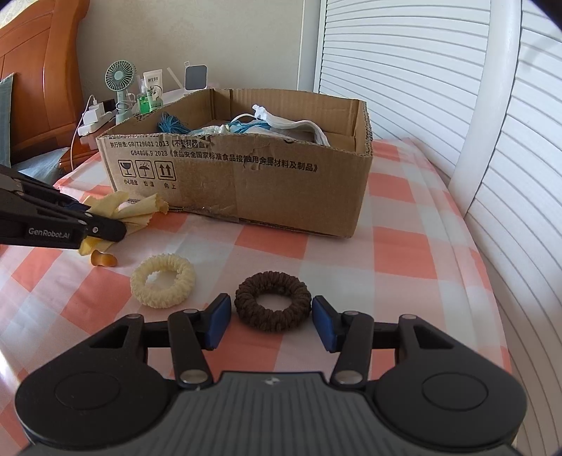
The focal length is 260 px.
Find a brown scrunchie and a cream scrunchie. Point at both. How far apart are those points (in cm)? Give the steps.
Brown scrunchie: at (281, 284), depth ≈ 15.6 cm
Cream scrunchie: at (151, 296), depth ≈ 15.4 cm
Offset across the image ≈ 8.5 cm
Depth offset = 15.6 - 15.4 = 0.2 cm
Straight-line distance = √(offset across the image² + depth offset²) = √(8.5² + 0.2²) = 8.5 cm
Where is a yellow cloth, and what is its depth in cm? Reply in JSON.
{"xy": [135, 216], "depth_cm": 20.6}
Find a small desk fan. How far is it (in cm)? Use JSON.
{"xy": [119, 75], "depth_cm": 58.2}
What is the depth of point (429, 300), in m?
0.165
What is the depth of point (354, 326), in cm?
8.3
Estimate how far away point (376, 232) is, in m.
0.221
